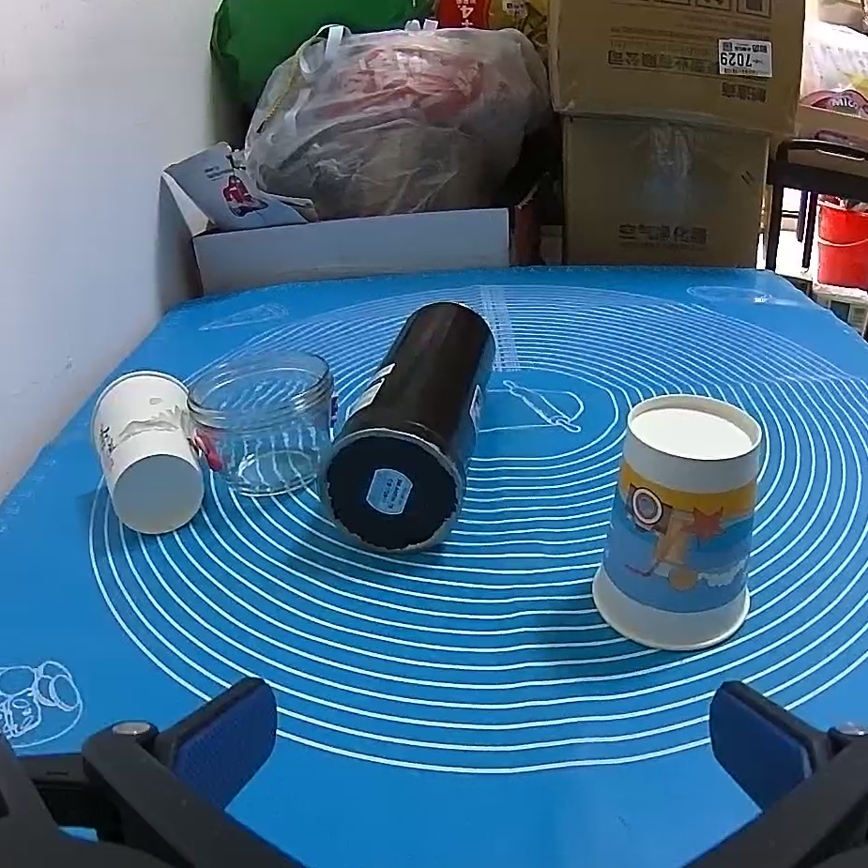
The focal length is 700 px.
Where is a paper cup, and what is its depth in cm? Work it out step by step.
Position in the image: (669, 587)
Opposite edges: (666, 648), (688, 395)
Size in the image = √((688 − 666)² + (648 − 395)²) = 254 px
True size ≈ 10.5 cm
Distance from the camera = focal length × true size / size in the image = 700 × 10.5 / 254 = 28.9 cm
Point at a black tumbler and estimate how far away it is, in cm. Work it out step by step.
Position in the image: (392, 473)
Opposite edges: (352, 404), (472, 444)
Size in the image = √((472 − 352)² + (444 − 404)²) = 126 px
True size ≈ 6.2 cm
Distance from the camera = focal length × true size / size in the image = 700 × 6.2 / 126 = 34.4 cm
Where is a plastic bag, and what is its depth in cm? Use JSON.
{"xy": [388, 121], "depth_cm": 71.7}
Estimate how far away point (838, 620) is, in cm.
29.2
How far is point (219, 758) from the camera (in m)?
0.113
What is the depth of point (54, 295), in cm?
47.9
